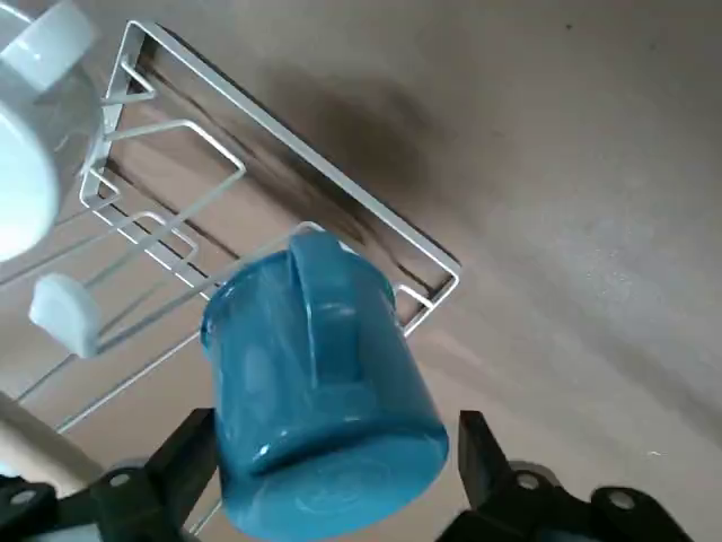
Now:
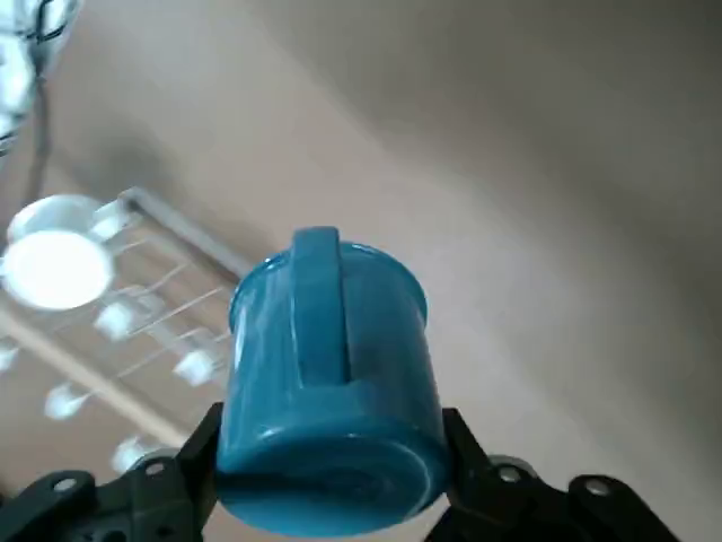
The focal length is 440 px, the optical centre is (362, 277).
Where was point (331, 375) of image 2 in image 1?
moved
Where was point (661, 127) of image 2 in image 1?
out of view
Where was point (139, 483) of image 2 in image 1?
on the gripper
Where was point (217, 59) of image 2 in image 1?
out of view
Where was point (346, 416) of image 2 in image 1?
moved
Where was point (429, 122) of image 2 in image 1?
out of view
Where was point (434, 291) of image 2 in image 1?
out of view
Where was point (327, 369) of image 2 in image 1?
moved
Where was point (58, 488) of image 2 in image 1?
on the gripper
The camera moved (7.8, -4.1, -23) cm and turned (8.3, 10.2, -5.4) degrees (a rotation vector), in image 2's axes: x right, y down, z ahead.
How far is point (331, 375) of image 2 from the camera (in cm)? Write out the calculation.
In image 1: it moved, so can't triangulate
Estimated depth: about 10.9 cm
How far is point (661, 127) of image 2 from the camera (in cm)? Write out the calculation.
In image 1: out of view, so can't triangulate
Estimated depth: about 37.0 cm
